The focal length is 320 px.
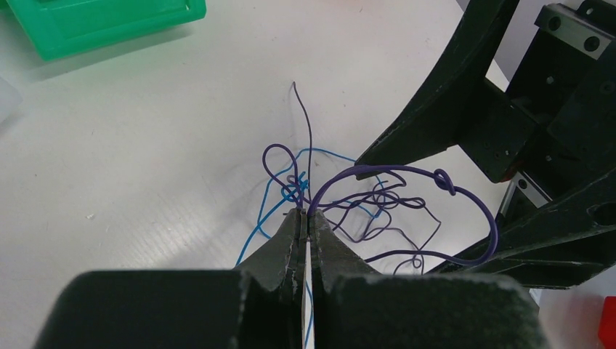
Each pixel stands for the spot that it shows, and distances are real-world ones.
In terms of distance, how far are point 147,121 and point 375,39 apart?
0.310 m

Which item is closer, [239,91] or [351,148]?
[239,91]

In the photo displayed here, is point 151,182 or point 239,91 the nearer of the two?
point 151,182

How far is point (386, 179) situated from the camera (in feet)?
1.154

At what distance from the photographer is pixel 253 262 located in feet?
0.275

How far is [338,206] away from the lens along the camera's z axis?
0.305m

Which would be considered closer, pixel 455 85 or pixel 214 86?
pixel 455 85

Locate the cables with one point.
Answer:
(445, 182)

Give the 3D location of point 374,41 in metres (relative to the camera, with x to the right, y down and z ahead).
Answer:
(0.082, -0.178, 0.414)

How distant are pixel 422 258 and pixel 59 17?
0.365 m

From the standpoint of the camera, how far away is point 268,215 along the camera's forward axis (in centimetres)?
26.5

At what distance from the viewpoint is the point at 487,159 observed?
0.627 feet

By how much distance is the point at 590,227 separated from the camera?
11.5 centimetres

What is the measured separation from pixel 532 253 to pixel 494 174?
6.1cm

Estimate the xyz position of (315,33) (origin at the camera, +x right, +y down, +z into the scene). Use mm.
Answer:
(4, -164, 359)

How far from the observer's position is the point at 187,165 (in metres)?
0.241

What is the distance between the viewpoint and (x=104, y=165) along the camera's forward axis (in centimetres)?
21.2

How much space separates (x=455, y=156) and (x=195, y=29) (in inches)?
14.13
